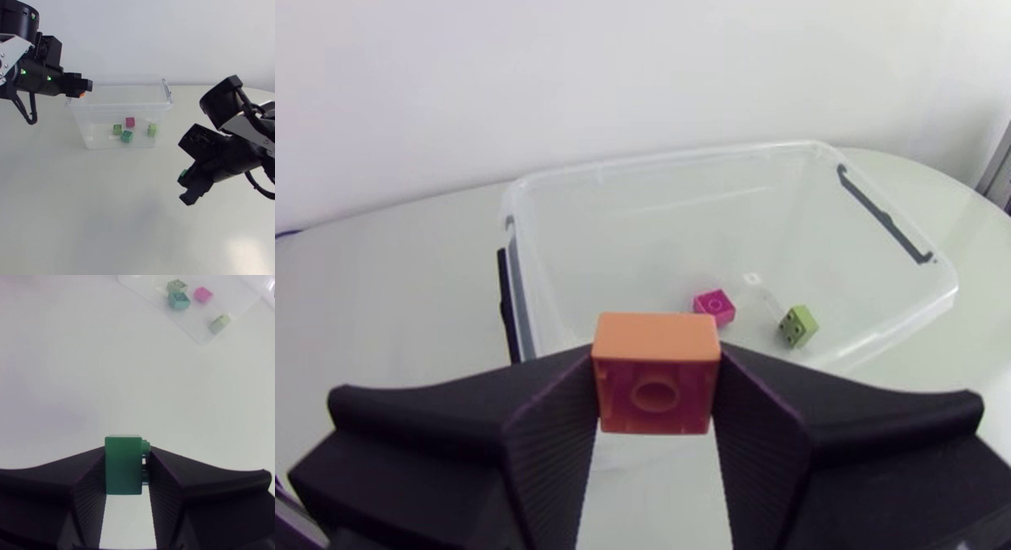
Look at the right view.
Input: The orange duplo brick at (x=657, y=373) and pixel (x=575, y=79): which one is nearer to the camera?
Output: That's the orange duplo brick at (x=657, y=373).
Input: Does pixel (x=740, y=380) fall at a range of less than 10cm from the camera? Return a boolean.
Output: True
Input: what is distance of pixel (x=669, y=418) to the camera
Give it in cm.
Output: Estimated at 9.8cm.
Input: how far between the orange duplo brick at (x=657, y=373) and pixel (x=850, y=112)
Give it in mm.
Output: Approximately 762mm.
